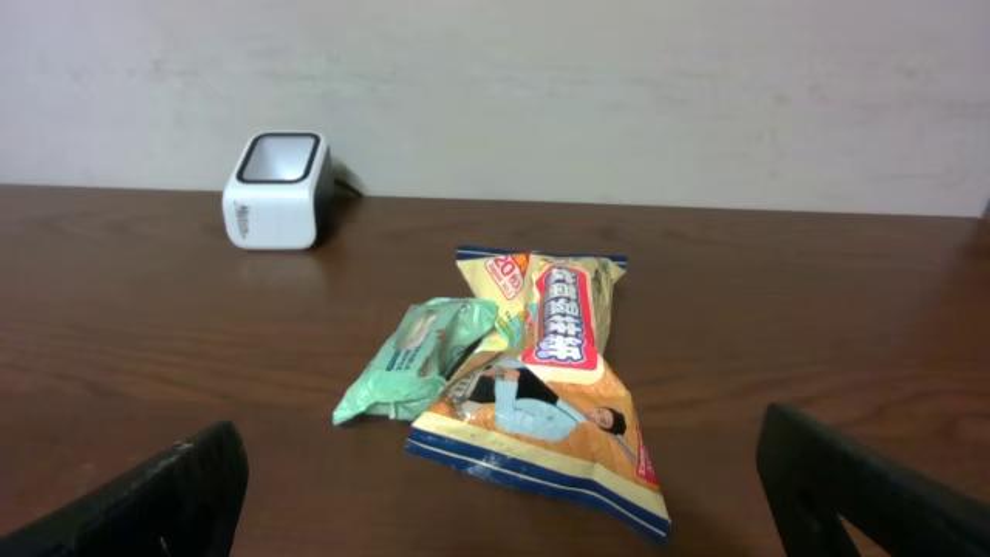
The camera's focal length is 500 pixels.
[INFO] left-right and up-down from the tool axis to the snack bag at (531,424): Right by 0.02 metres and down by 0.11 metres.
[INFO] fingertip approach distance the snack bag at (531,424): 0.14 metres.
